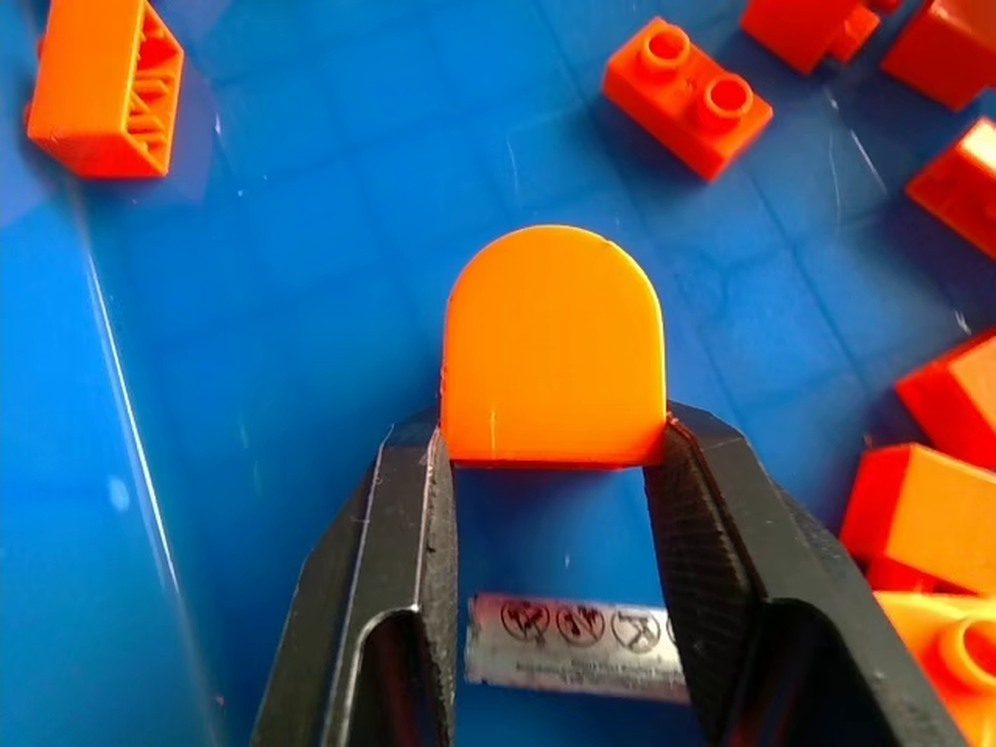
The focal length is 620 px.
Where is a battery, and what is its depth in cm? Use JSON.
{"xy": [576, 631], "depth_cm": 9.9}
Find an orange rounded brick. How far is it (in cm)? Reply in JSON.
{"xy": [553, 350], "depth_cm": 8.8}
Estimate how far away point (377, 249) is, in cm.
12.3
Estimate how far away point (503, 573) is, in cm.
10.5
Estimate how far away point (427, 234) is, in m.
0.123
